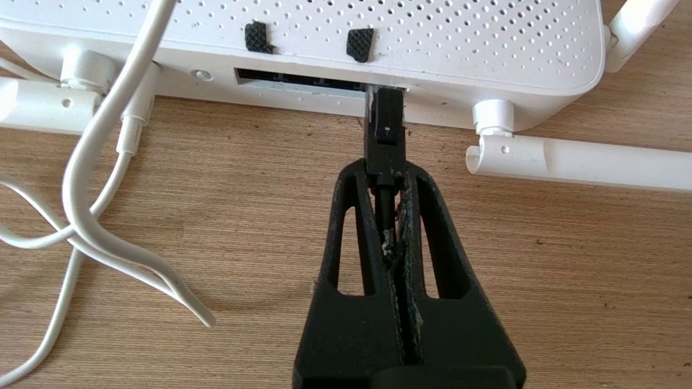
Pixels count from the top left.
[request] Say which is more distant from the camera: the router at (322, 5) or the counter at (573, 273). Tell me briefly.
[reply] The counter lies farther out.
[request] depth check: pixel (477, 253) vs pixel (578, 59), which is farther
Tell me briefly.
[reply] Pixel (477, 253) sits farther back.
[request] distance from pixel (524, 142) to the counter at (573, 273)? No need to be exact. Tell me briefly.
[reply] Somewhere around 0.06 meters.
[request] How far off is pixel (681, 197) from whoever took this picture? No need to be exact. Tell me briefly.
[reply] The depth is 0.17 meters.
[request] How distant is pixel (564, 327) from the router at (322, 5)? No need to be exact. Tell me briefly.
[reply] Somewhere around 0.14 meters.
[request] I'd like the distance from the camera to pixel (612, 383). No need to be exact. Tell me briefly.
[reply] 0.15 meters, roughly.
